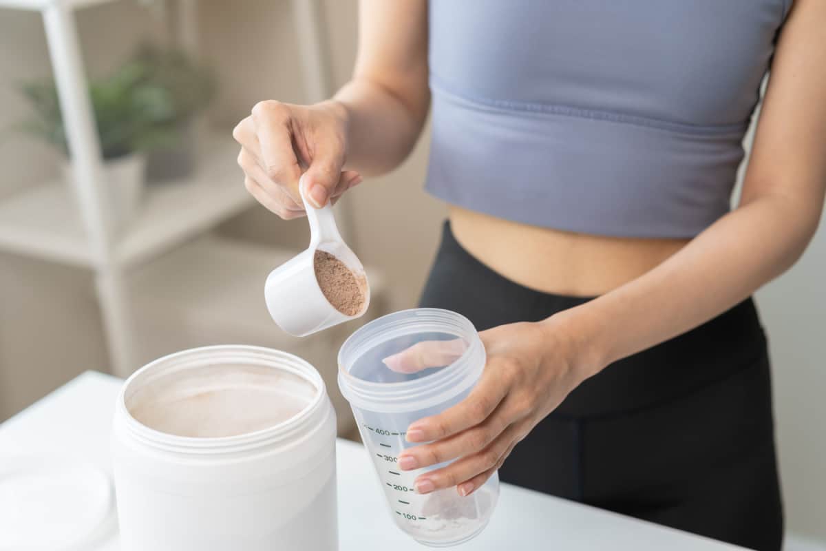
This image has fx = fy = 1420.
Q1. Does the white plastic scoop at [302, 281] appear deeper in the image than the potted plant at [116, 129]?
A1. no

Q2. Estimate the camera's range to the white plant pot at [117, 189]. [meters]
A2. The camera sees the white plant pot at [117, 189] at a depth of 1.729 meters.

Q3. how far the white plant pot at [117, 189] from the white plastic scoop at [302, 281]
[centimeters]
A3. The vector from the white plant pot at [117, 189] to the white plastic scoop at [302, 281] has a length of 83.4 centimeters.

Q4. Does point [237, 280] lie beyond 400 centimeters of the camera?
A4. no

